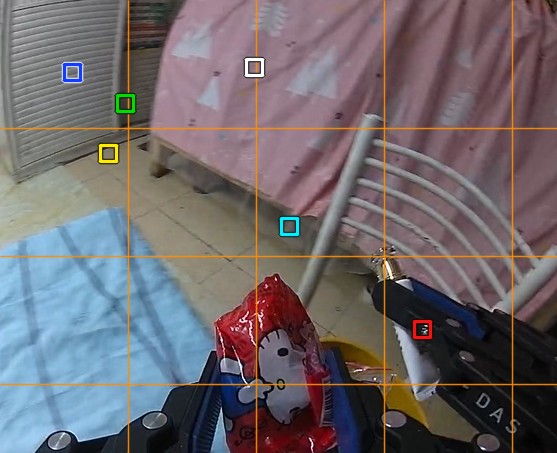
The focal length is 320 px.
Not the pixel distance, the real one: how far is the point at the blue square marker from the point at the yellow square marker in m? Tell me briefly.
~0.61 metres
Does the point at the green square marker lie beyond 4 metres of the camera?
No
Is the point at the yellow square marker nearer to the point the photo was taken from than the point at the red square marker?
No
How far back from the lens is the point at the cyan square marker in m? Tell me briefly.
1.34 metres from the camera.
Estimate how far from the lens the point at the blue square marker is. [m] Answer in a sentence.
I'd say 1.43 metres.
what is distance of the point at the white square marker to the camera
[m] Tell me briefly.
1.22 metres, roughly.
